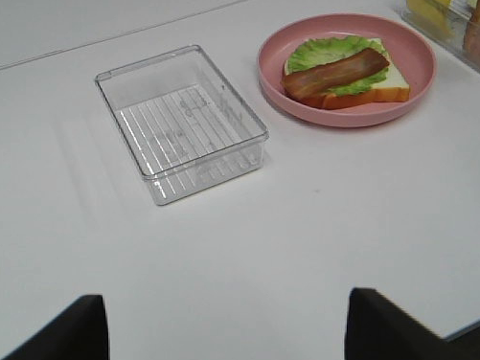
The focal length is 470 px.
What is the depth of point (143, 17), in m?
0.730
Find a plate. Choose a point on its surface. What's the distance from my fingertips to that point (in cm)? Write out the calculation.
Where the fingertips would meet: pixel (223, 324), depth ≈ 12.1 cm
Plate: pixel (411, 54), depth ≈ 58.9 cm
Ahead = object depth − fingertip depth = 58.9 − 12.1 = 46.8 cm
Right of the fingertips ≈ 23.2 cm
Down from the fingertips ≈ -21.2 cm
Straight-line distance = √(ahead² + right² + down²) = √(46.8² + 23.2² + (-21.2)²) = 56.4 cm
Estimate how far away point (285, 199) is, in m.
0.473
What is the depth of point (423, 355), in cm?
8.5
